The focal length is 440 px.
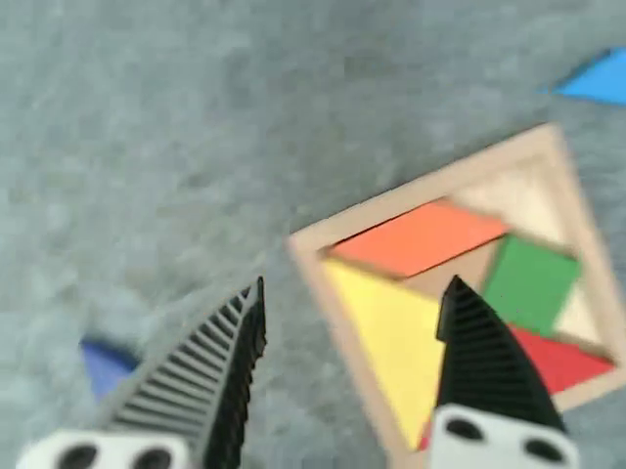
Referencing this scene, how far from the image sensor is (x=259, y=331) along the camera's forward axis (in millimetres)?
118

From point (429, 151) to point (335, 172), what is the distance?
42 mm

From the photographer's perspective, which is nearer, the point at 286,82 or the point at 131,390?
the point at 131,390

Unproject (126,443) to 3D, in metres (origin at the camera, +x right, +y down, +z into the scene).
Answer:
(-0.030, 0.034, 0.072)

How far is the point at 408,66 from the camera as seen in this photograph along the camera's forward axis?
0.188 m

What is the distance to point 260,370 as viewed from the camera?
0.202 m

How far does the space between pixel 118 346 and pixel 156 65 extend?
12.3 cm

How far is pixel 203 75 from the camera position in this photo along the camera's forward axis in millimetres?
186

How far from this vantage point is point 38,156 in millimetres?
188

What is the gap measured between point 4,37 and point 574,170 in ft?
0.820

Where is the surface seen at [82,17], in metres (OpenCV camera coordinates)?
(-0.095, -0.090, 0.183)

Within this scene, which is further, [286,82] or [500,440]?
[286,82]

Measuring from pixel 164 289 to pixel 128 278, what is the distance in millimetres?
16

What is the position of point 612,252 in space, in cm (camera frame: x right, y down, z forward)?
(13.5, 0.8, 19.9)

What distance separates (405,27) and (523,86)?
0.185 ft

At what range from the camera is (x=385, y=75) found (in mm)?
188

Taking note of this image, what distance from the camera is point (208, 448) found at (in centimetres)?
7.5

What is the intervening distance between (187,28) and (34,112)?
0.241 ft

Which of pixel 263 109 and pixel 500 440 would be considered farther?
pixel 263 109

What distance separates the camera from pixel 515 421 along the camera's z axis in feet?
0.252

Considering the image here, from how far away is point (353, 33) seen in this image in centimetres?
18.6
